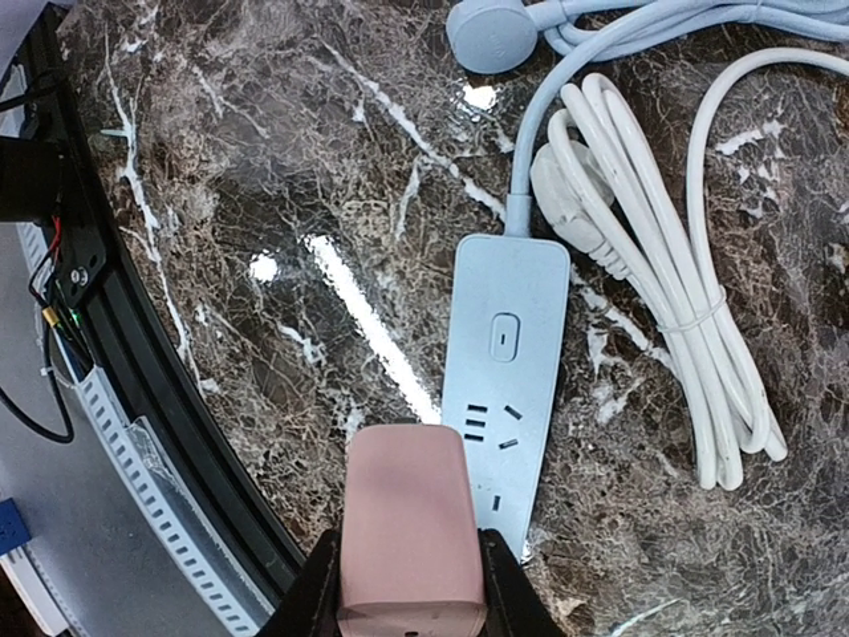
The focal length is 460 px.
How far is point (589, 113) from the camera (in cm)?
13.9
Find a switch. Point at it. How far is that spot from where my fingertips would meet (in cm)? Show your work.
Where the fingertips would meet: pixel (413, 550), depth ≈ 9.4 cm
Switch: pixel (506, 324), depth ≈ 16.7 cm
Forward = object depth - fingertip depth = 16.7 - 9.4 = 7.3 cm
Right of the fingertips ≈ 3.5 cm
Down from the fingertips ≈ -5.0 cm
Straight-line distance = √(forward² + right² + down²) = √(7.3² + 3.5² + (-5.0)²) = 9.5 cm
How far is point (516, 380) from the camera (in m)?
0.170
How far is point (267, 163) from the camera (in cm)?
22.0
